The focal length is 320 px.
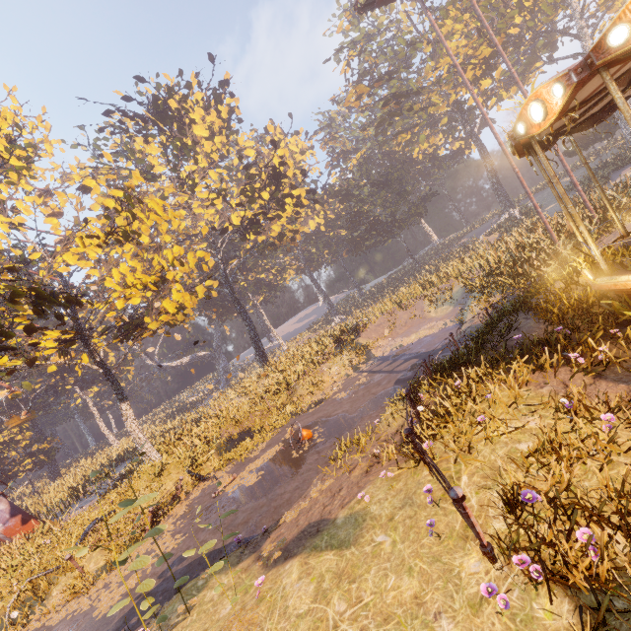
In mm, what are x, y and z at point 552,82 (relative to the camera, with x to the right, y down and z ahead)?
(3887, -3822, 5172)

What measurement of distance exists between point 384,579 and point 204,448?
46.0 ft

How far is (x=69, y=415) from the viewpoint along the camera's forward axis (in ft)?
213

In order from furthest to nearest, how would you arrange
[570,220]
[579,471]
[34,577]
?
[34,577] → [570,220] → [579,471]

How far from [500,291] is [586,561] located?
13.9m

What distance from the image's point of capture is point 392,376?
14.5 m

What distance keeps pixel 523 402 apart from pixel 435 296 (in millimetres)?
18024

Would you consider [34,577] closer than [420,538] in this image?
No

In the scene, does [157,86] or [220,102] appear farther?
[220,102]

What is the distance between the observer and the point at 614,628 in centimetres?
259

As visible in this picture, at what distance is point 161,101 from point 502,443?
3761cm

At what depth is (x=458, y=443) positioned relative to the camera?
17.4ft

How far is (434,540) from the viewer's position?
4238 millimetres

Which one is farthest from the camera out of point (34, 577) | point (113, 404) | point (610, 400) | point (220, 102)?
point (113, 404)

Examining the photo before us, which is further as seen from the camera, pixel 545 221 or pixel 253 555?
pixel 545 221

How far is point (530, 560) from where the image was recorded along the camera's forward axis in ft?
10.9

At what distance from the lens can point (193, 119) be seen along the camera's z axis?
28.5 meters

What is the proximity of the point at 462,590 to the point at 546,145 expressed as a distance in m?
10.5

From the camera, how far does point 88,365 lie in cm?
1556

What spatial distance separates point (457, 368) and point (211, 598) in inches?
305

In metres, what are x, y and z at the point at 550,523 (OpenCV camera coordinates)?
(2.66, 2.34, 3.56)

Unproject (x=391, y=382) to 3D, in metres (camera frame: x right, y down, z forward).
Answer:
(3.33, 2.90, 13.74)

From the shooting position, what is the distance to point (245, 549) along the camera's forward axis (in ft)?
23.8
